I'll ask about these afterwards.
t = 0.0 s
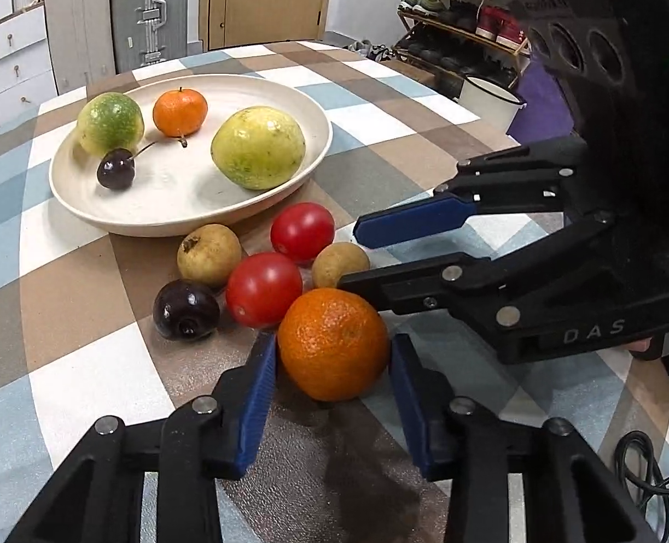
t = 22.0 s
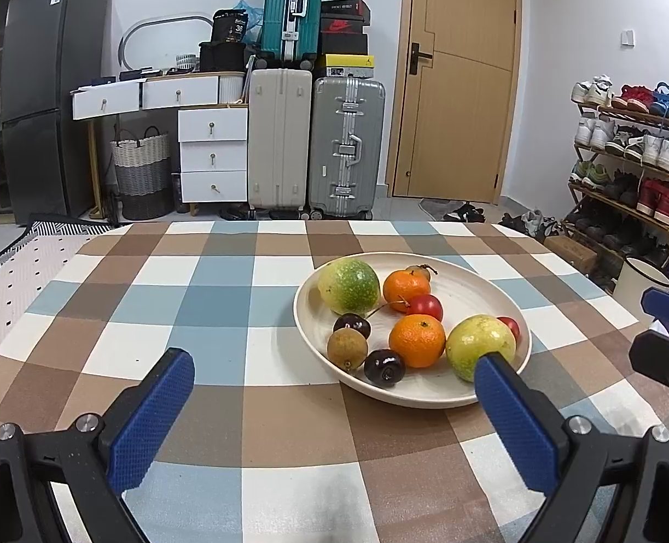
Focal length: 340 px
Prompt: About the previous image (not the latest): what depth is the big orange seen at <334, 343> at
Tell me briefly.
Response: Somewhere near 99 millimetres.

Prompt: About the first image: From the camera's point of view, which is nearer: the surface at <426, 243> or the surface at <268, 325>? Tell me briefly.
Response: The surface at <268, 325> is the nearer one.

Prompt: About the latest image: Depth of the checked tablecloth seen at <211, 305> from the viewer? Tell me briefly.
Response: That's 290 millimetres.

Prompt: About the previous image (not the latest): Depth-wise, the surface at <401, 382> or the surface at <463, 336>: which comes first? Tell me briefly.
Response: The surface at <401, 382> is closer.

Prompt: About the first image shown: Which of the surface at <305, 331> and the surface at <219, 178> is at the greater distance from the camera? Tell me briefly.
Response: The surface at <219, 178> is further away.

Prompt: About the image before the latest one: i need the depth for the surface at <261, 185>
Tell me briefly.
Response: Its depth is about 182 millimetres.

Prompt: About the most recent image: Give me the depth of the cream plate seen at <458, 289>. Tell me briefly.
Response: I'd say 332 millimetres.

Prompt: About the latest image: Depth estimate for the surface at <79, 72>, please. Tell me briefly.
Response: 1207 millimetres or so.

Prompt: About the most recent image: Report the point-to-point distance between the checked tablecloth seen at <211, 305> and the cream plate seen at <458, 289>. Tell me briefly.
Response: 242 millimetres or so.

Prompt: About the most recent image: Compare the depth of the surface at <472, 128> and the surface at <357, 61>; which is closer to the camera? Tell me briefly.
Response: I'd say the surface at <357, 61>.

